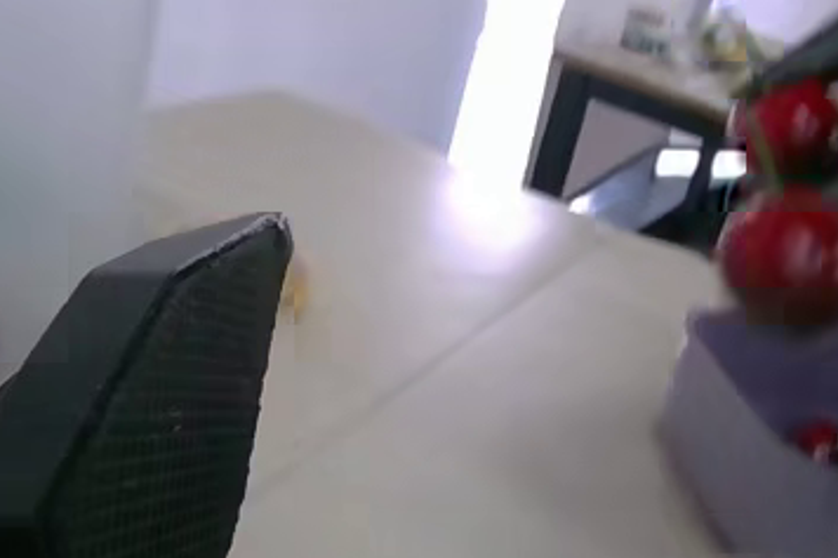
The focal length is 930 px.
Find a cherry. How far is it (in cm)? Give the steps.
Pixel: (806, 238)
Edge pixels: (772, 201), (820, 326)
Size in the image = √((820 − 772)² + (326 − 201)²) = 134 px
Actual size ≈ 3.1 cm
Distance = focal length × actual size / size in the image = 930 × 3.1 / 134 = 21.5 cm
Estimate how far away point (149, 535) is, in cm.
6.6
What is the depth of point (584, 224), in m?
0.805
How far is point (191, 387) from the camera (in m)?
0.073
